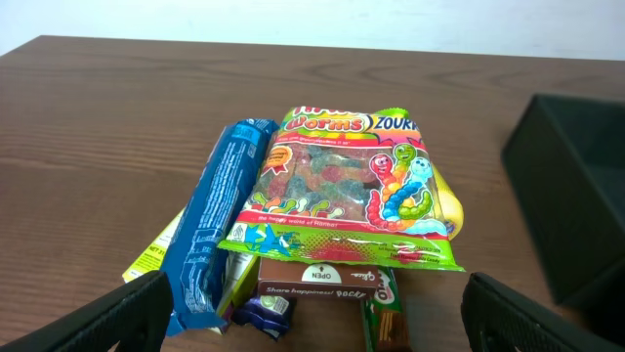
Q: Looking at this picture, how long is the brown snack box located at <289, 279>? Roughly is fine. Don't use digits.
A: Seven centimetres
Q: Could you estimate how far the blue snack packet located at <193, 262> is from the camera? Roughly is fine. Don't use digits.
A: Eighteen centimetres
